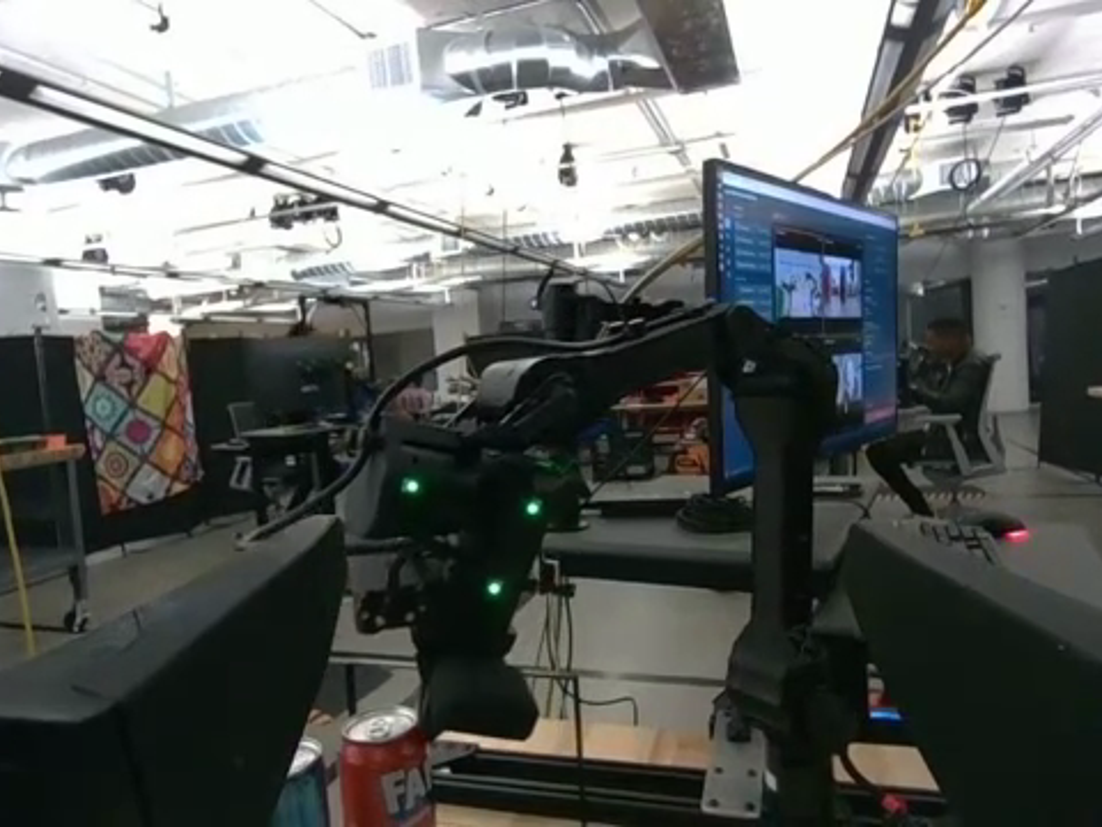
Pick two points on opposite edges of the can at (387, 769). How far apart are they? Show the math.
Physical span ≈ 6.2 cm
Opposite edges: (339, 775), (428, 765)
Span in pixels = √((428 − 339)² + (775 − 765)²) = 90 px
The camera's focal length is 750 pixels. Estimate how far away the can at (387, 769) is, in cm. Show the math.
Depth = focal length × physical span ÷ span in pixels = 750 × 6.2 ÷ 90 = 51.7 cm
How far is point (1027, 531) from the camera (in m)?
1.217
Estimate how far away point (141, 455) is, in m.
5.505
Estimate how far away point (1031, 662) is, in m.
0.072
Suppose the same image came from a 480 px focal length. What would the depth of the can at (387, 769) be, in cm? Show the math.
Depth = focal length × physical span ÷ span in pixels = 480 × 6.2 ÷ 90 = 33.1 cm
